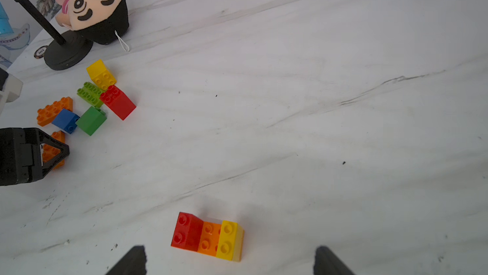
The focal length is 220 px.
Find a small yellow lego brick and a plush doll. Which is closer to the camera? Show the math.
Small yellow lego brick: pixel (230, 239), depth: about 21.3 cm
Plush doll: pixel (92, 13), depth: about 42.2 cm
Compare the depths: 21.3 < 42.2
Closer to the camera: small yellow lego brick
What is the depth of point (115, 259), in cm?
27.2
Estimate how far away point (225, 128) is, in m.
0.33
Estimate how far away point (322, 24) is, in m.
0.39
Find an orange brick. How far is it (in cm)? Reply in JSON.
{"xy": [47, 113], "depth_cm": 40.2}
